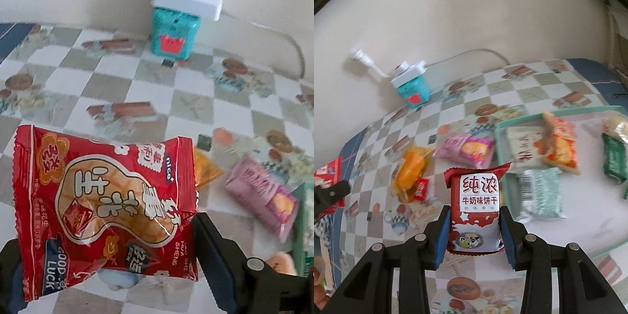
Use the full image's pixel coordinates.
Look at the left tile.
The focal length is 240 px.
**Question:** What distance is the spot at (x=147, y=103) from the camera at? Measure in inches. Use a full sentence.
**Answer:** The z-distance from the camera to the spot at (x=147, y=103) is 14.1 inches.

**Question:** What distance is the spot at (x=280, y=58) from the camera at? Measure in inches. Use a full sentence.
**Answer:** The z-distance from the camera to the spot at (x=280, y=58) is 17.7 inches.

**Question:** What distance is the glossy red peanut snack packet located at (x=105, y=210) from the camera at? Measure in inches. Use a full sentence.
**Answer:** The z-distance from the camera to the glossy red peanut snack packet located at (x=105, y=210) is 3.4 inches.

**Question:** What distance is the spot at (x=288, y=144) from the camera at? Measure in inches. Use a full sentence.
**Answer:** The z-distance from the camera to the spot at (x=288, y=144) is 14.2 inches.

